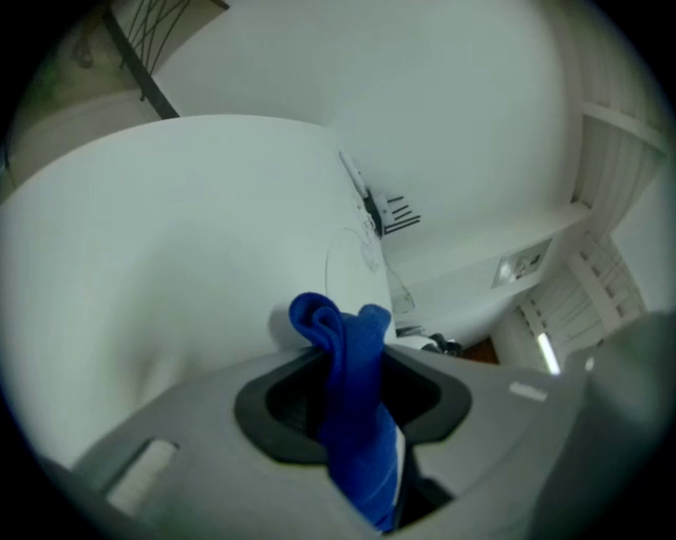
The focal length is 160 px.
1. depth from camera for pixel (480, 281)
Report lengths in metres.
~1.050 metres
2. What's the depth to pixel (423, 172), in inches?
~29.0 inches
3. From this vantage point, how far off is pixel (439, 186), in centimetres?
~77.9 centimetres
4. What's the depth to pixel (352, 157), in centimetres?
~71.9 centimetres
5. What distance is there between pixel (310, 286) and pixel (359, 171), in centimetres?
~82.2 centimetres
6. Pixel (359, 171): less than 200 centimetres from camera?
yes
